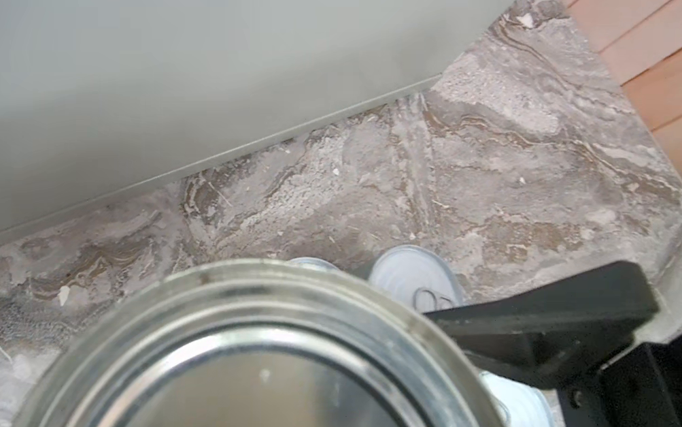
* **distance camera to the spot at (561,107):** 0.547m
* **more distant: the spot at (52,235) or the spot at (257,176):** The spot at (257,176)
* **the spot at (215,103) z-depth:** 0.273m
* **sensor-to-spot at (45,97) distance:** 0.183m
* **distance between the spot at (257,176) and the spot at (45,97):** 0.206m
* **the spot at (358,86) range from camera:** 0.376m
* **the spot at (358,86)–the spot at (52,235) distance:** 0.258m
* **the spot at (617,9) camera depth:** 0.638m
